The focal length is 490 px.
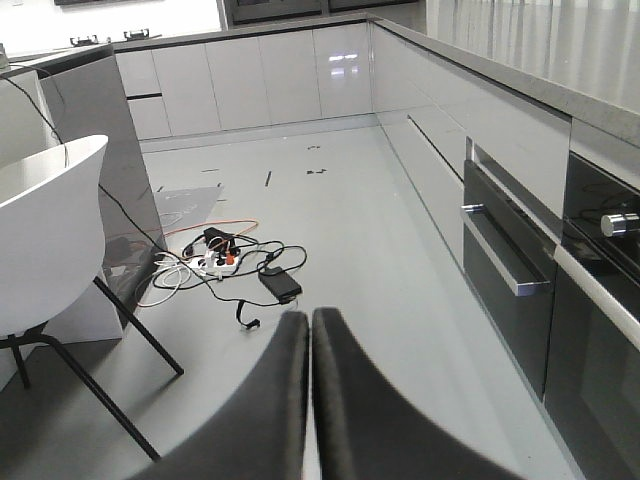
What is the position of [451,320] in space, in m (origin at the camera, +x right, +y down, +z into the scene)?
(0.422, 0.308, 1.466)

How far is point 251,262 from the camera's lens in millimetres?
2125

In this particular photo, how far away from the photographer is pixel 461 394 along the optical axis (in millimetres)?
1212

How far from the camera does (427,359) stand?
133.3cm

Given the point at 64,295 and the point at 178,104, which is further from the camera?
the point at 178,104

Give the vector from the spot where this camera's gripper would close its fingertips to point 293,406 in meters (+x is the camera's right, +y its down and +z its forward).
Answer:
(-0.003, 0.000, -0.042)

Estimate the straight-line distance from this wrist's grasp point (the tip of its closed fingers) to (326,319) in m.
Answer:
0.014

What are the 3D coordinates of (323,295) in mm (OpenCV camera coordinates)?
(56, 295, 1844)

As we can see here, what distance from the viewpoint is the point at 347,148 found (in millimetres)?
3455

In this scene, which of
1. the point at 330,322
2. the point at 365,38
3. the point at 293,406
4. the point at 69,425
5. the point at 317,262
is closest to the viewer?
the point at 293,406

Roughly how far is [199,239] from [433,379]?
142.0cm

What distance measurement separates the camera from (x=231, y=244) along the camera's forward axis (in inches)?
87.19

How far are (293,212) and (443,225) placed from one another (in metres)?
0.940

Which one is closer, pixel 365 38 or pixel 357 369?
pixel 357 369

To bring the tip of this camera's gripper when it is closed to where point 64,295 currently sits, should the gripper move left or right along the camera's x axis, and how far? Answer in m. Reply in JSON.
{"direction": "left", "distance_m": 0.527}

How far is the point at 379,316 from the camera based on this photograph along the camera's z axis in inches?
60.16

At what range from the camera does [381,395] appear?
84mm

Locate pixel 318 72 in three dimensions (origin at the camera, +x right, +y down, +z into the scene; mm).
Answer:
(76, -1085, 3735)

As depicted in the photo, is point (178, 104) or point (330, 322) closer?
point (330, 322)

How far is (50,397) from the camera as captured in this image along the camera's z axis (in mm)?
1512

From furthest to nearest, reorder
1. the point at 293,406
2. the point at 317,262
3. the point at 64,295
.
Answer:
the point at 317,262
the point at 64,295
the point at 293,406

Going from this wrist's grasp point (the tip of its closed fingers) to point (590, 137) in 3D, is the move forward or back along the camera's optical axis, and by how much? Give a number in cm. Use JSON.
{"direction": "forward", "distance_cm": 60.7}

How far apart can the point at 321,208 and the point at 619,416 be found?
188.0 cm

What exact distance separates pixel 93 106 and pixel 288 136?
2333 millimetres

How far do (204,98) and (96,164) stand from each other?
9.441 feet

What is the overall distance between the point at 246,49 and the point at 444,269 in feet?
8.431

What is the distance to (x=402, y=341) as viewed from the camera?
4.627ft
